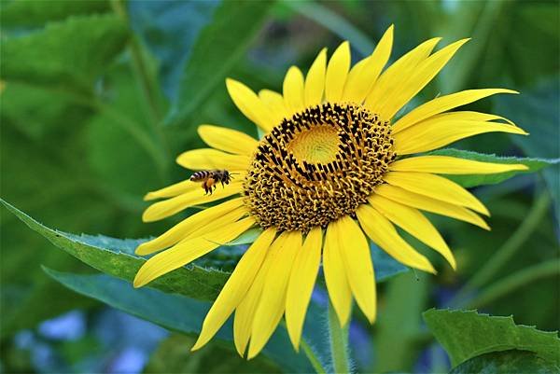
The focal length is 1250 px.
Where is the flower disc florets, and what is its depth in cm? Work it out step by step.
Position in the image: (316, 166)
Endpoints: (251, 209), (387, 121)
Size in the image = sqrt((387 - 251)**2 + (209 - 121)**2) = 162 px
Actual size ~ 4.9 cm
Depth = focal length * actual size / size in the image = 1250 * 4.9 / 162 = 37.8 cm
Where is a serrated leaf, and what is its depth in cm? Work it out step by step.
Position in the image: (494, 159)
Endpoints: (428, 154), (559, 162)
Size in the image = sqrt((559 - 428)**2 + (162 - 154)**2) = 131 px
Actual size ~ 3.9 cm
Depth = focal length * actual size / size in the image = 1250 * 3.9 / 131 = 37.2 cm
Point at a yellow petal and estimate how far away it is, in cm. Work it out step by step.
Position in the image: (452, 165)
Endpoints: (389, 165), (527, 168)
Size in the image = sqrt((527 - 389)**2 + (168 - 165)**2) = 138 px
Actual size ~ 3.8 cm
Depth = focal length * actual size / size in the image = 1250 * 3.8 / 138 = 34.4 cm
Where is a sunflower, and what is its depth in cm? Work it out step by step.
Position in the image: (325, 188)
Endpoints: (134, 283), (510, 90)
Size in the image = sqrt((510 - 134)**2 + (283 - 90)**2) = 423 px
Actual size ~ 12.4 cm
Depth = focal length * actual size / size in the image = 1250 * 12.4 / 423 = 36.6 cm
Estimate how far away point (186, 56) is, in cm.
50.4
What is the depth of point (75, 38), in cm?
51.5
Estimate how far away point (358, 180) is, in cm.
36.8
